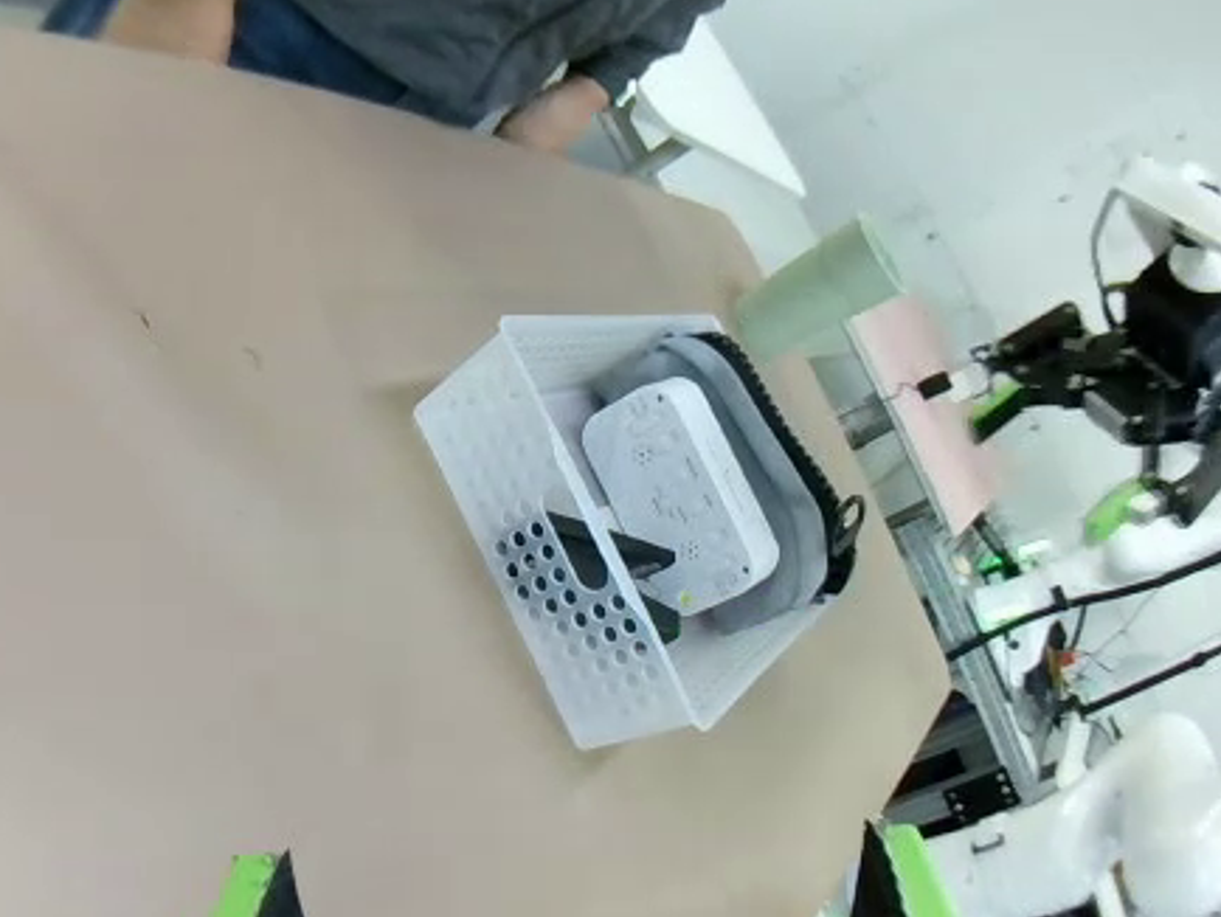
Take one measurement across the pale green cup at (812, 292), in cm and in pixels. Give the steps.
True size ≈ 7.9 cm
Edges: (794, 260), (834, 331)
Apparent size = sqrt((834 - 794)^2 + (331 - 260)^2) = 81 px
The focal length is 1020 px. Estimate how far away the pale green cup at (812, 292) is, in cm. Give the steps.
Distance from the camera = focal length * true size / apparent size = 1020 * 7.9 / 81 = 99.5 cm
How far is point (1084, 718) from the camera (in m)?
2.616
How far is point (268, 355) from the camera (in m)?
0.449
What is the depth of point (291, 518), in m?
0.420
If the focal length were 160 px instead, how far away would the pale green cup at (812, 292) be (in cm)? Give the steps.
Distance from the camera = focal length * true size / apparent size = 160 * 7.9 / 81 = 15.6 cm
